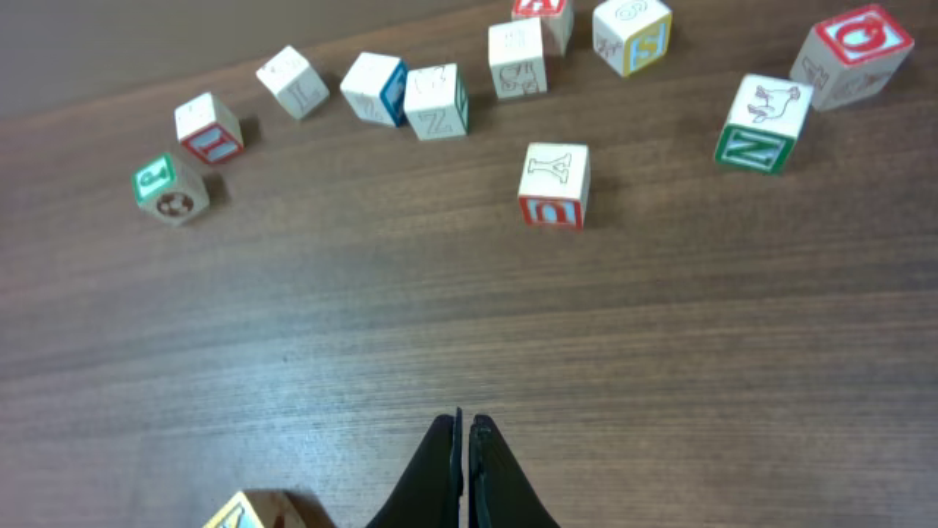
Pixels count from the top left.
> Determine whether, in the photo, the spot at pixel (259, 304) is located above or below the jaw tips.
Above.
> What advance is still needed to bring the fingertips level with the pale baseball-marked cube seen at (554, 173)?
Approximately 153 millimeters.
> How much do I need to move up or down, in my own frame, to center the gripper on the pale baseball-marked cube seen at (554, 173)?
Up 15 millimeters.
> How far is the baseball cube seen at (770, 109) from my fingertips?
Approximately 208 millimeters.
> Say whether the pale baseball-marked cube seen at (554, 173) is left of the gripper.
No.
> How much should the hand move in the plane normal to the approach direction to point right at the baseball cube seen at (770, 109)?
Right 136 millimeters; up 46 millimeters.
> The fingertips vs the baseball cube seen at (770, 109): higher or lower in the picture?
Lower.
